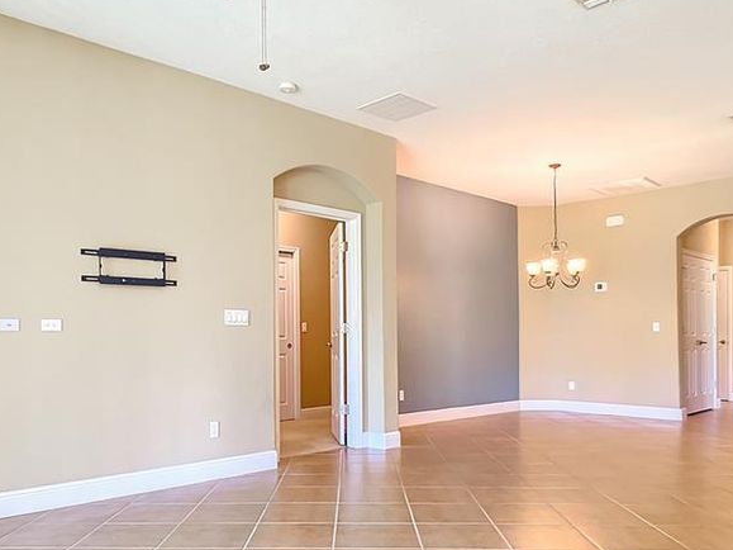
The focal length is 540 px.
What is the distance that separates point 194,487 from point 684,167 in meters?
6.47

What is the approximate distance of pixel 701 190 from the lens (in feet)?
24.5

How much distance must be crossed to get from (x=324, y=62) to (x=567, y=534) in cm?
343

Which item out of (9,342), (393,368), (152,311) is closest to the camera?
(9,342)

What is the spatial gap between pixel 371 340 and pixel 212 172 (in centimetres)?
217

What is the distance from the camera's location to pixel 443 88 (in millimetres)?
4488

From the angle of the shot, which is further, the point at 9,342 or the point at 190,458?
the point at 190,458

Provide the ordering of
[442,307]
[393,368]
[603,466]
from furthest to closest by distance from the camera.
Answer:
[442,307] → [393,368] → [603,466]

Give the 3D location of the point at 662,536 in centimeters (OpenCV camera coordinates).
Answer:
(158, 141, 289)

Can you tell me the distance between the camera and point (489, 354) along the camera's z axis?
7.83 metres

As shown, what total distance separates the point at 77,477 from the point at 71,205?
5.85ft

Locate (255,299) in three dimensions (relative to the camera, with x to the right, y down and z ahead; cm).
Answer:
(-92, 21, 439)

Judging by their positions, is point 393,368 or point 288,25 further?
point 393,368

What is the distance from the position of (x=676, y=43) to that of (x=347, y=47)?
2167 mm

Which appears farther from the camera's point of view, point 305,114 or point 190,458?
point 305,114

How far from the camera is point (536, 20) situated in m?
3.56

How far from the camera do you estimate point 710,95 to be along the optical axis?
477 centimetres

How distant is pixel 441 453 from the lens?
16.5 ft

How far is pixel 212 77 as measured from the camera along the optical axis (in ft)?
14.0

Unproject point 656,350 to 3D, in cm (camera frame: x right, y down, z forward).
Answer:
(389, 105, 753)

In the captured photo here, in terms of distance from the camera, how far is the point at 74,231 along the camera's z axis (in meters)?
3.52

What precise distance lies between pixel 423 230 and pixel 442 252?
459mm

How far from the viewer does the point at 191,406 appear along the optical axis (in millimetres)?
3929
